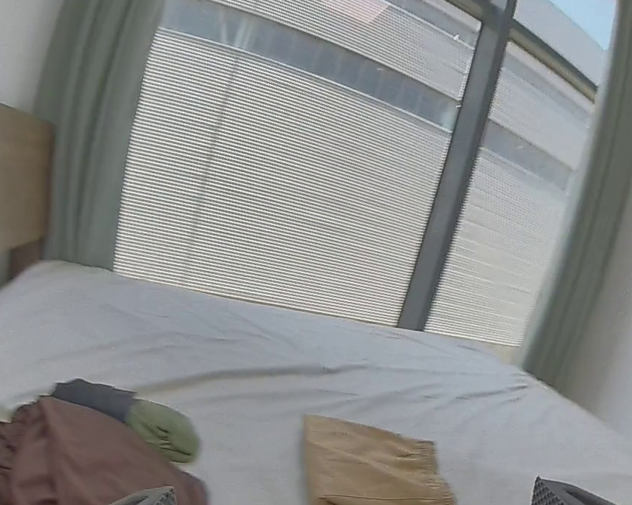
Prompt: The surface at 352,302 to the surface at 348,192, how far?
Response: 1.7 feet.

Prompt: Relative to the camera, is the surface at 529,263 nearer than the surface at 317,43?
Response: No.

Prompt: I want to know how far the surface at 352,302 is from the camera.
Response: 5.8 feet.

Prompt: Is the surface at 631,90 further back in the scene than the surface at 440,379?
Response: Yes.

Prompt: Estimate how far from the lens the surface at 348,192 is.
Response: 5.5 feet.

Prompt: What is the Euclidean distance between the surface at 440,379 and the surface at 317,43?
Response: 4.6 feet.

Prompt: Compute the depth of the surface at 332,183 in camera coordinates.
Response: 5.4 feet.

Prompt: I want to know how far the surface at 529,263 is from the surface at 631,90.
Response: 4.2 feet.

